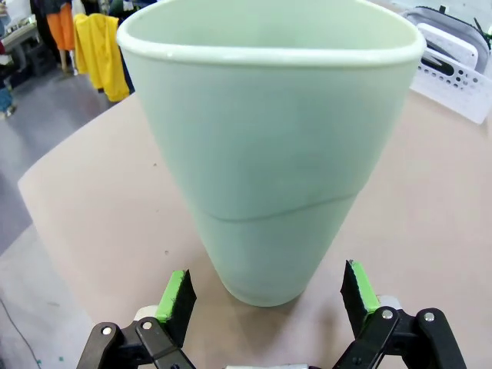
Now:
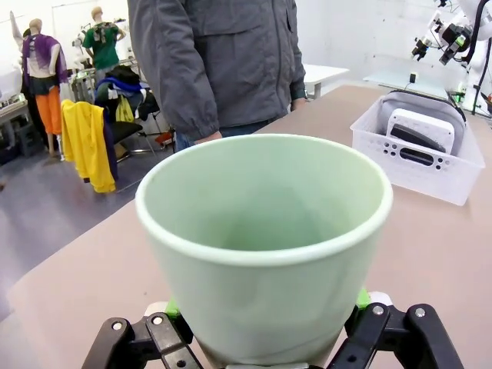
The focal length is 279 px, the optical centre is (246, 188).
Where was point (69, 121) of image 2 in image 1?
[82, 34]
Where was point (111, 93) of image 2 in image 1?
[126, 5]
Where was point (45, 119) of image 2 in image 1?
[57, 36]
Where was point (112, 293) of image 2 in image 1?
[121, 167]
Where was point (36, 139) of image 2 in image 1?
[48, 58]
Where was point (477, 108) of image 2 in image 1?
out of view
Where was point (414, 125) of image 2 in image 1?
[438, 41]
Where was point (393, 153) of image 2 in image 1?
hidden
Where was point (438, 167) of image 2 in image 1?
[458, 79]
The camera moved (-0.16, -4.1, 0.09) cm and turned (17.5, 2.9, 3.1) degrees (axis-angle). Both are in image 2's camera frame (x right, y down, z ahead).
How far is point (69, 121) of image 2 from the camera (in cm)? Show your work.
Match in image 1: (82, 34)
Lens distortion: too large to triangulate
Estimated depth ~ 163.1 cm
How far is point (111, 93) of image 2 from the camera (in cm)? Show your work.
Match in image 1: (126, 5)
Lens distortion: too large to triangulate
Estimated depth ~ 217.2 cm
